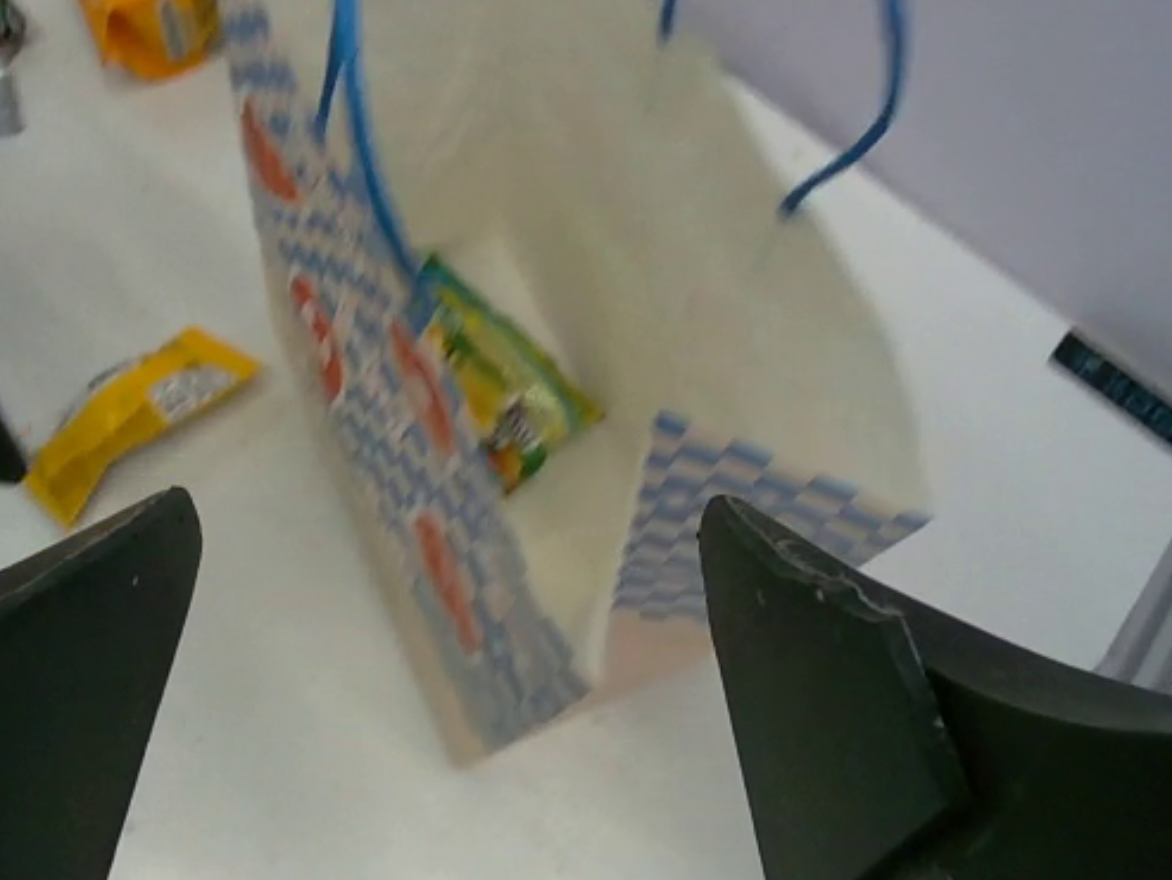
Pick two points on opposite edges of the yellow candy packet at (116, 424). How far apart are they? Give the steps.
Real size ≈ 13.0 cm
Endpoints: (30, 493), (222, 340)
Apparent size = √((222 − 30)² + (493 − 340)²) = 246 px
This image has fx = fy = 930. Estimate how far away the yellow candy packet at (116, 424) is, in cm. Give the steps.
Distance = focal length × real size ÷ apparent size = 930 × 13.0 ÷ 246 = 49.1 cm
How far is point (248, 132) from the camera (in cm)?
35.6
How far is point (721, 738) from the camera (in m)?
0.482
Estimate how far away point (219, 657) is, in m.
0.477
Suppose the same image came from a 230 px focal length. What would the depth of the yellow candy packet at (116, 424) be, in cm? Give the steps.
Distance = focal length × real size ÷ apparent size = 230 × 13.0 ÷ 246 = 12.2 cm
